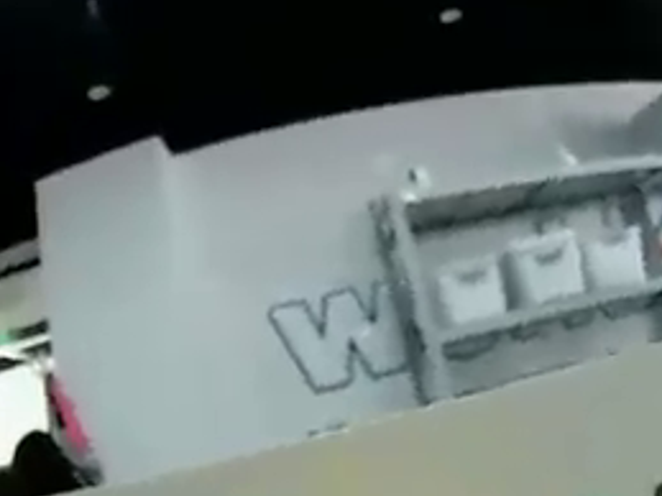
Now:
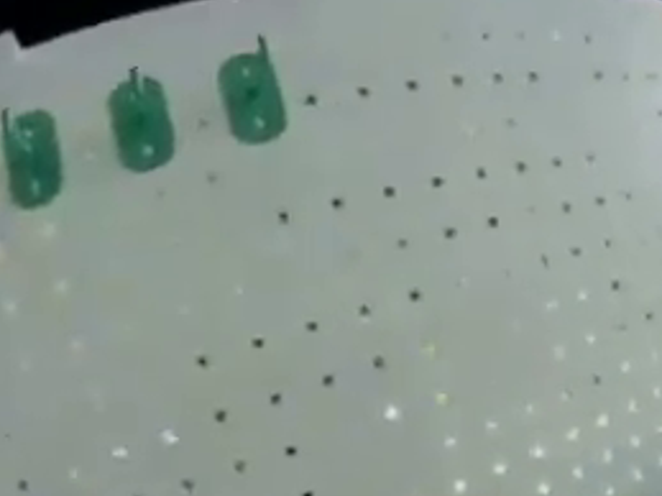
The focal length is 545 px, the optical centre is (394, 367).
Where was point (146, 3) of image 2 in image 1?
[299, 113]
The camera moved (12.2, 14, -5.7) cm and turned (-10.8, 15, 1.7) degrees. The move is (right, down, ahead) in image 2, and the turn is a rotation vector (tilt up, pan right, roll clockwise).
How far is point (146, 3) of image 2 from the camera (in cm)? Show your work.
Match in image 1: (299, 113)
Lens distortion: too large to triangulate
Estimated depth: about 209.1 cm
